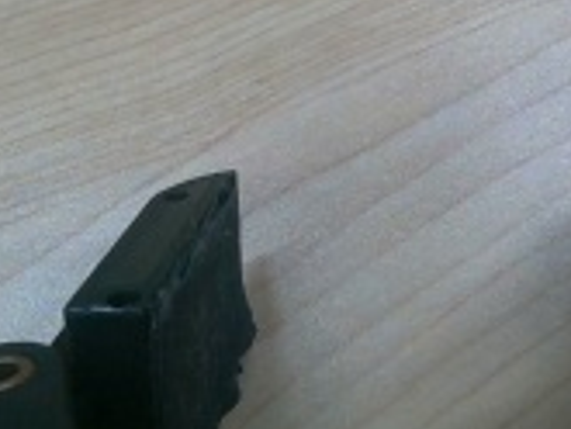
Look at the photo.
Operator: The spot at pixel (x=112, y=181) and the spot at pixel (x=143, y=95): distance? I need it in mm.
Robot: Around 16 mm.
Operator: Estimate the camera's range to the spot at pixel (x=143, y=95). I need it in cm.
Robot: Around 12.8 cm.
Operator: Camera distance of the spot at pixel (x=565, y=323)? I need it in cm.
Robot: Around 10.5 cm.
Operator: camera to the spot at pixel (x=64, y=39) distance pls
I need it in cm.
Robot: Around 13.4 cm.
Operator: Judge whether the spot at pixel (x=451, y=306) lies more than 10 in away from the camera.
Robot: No.
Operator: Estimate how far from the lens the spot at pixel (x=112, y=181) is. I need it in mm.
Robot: Around 123 mm.
